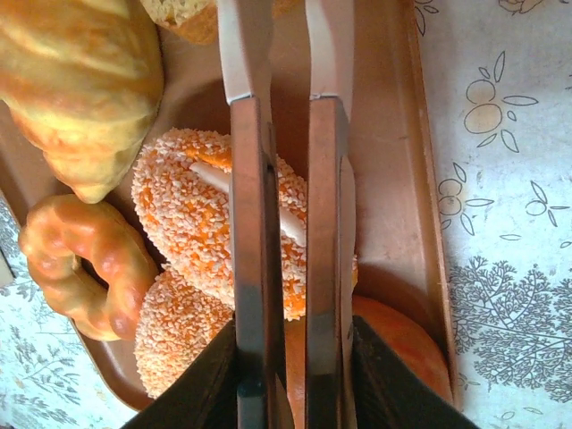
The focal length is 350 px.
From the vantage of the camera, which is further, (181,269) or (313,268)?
(181,269)

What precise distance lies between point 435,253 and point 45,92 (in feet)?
0.566

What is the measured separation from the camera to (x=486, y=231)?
146 mm

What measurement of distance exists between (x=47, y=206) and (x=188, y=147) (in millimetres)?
127

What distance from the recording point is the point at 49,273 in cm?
22.7

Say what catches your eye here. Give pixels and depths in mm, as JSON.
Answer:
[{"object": "sesame roll", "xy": [201, 210], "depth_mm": 126}]

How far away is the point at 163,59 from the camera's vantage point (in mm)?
162

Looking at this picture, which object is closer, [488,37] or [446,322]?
[488,37]

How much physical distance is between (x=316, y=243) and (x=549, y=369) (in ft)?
0.514

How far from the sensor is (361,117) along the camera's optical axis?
142mm

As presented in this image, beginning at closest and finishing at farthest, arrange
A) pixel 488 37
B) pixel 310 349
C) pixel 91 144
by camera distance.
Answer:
1. pixel 310 349
2. pixel 488 37
3. pixel 91 144

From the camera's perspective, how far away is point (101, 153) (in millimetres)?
160

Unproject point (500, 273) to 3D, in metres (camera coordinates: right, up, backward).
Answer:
(0.093, -0.024, -0.151)

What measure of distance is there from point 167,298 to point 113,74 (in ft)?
0.335

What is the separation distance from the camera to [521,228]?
0.140m

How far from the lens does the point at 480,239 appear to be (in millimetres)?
148

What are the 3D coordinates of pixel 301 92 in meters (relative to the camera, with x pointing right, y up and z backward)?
(0.006, 0.053, -0.146)

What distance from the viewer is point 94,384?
326mm
